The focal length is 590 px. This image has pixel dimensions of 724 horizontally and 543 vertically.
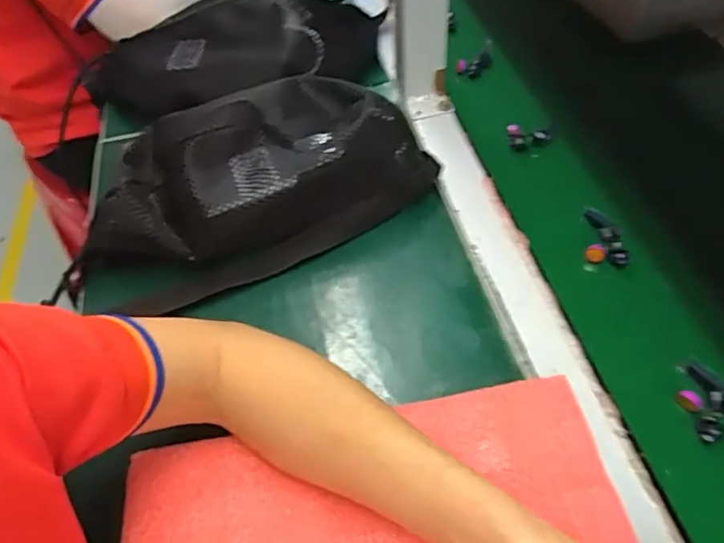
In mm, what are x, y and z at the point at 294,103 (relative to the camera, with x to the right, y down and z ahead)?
(-52, -130, 454)

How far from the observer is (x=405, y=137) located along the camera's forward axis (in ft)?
1.529

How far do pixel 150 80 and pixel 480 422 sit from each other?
44.0 cm

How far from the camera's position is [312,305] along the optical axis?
41.6 cm

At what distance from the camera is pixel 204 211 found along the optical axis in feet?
1.399

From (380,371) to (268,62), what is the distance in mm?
316

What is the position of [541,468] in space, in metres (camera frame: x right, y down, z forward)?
(0.100, 0.110, 0.324)

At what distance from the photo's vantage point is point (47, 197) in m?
1.037

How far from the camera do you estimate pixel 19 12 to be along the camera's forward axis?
738 mm

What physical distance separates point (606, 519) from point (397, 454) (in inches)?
4.75

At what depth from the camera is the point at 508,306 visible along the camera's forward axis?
1.343ft

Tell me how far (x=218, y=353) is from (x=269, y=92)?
0.746 ft

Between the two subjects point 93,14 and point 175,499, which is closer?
point 175,499

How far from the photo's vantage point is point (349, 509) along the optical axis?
12.67 inches

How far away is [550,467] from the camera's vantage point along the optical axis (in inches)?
12.75

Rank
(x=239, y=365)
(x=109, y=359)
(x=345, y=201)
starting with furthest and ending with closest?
(x=345, y=201), (x=239, y=365), (x=109, y=359)

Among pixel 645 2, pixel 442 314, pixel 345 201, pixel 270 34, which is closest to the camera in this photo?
pixel 442 314

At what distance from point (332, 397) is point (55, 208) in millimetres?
905

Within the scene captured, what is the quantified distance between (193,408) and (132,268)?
0.592 ft

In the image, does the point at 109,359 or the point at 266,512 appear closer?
the point at 109,359

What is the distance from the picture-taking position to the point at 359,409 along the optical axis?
0.987ft

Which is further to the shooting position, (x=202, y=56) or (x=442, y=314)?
(x=202, y=56)

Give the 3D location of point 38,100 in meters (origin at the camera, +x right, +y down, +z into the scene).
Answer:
(-0.444, -0.234, 0.811)
